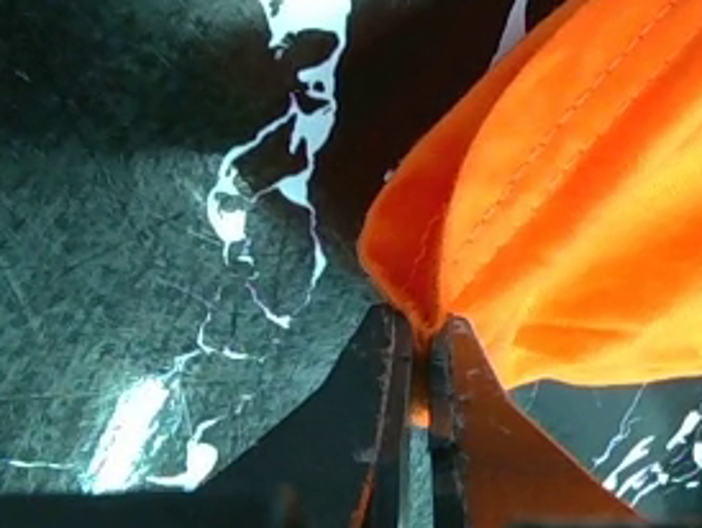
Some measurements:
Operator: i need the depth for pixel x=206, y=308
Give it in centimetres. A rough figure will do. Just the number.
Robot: 17
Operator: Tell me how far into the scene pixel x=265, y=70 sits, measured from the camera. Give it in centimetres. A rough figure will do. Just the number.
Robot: 15
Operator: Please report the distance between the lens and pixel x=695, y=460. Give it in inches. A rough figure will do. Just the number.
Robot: 12
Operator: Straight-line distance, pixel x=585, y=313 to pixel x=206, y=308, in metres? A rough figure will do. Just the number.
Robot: 0.08
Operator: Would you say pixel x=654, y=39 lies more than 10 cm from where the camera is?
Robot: yep
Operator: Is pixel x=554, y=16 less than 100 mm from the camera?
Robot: nope
